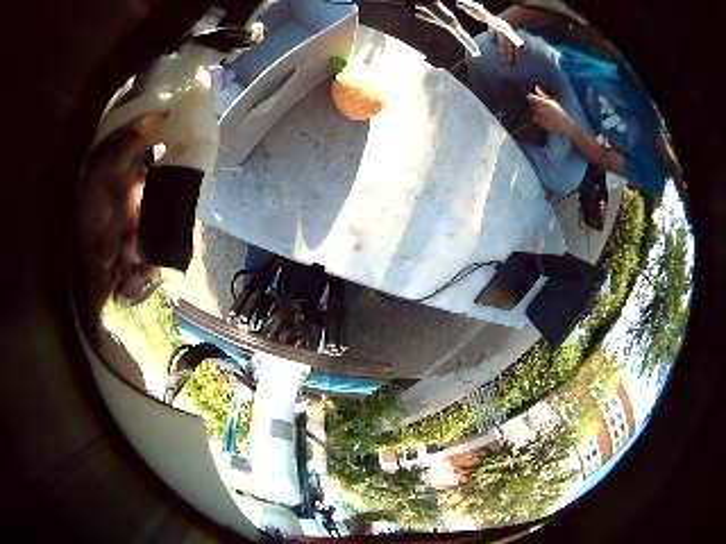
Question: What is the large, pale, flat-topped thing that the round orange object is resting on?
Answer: A table

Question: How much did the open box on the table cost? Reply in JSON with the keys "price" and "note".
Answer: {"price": null, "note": "The photo doesn't show what the box cost, so I can't tell."}

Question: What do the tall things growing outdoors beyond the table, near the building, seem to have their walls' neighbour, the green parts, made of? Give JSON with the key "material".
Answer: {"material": "leaves"}

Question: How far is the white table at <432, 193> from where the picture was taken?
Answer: ~38.7 cm

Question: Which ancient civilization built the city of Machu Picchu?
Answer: The Inca

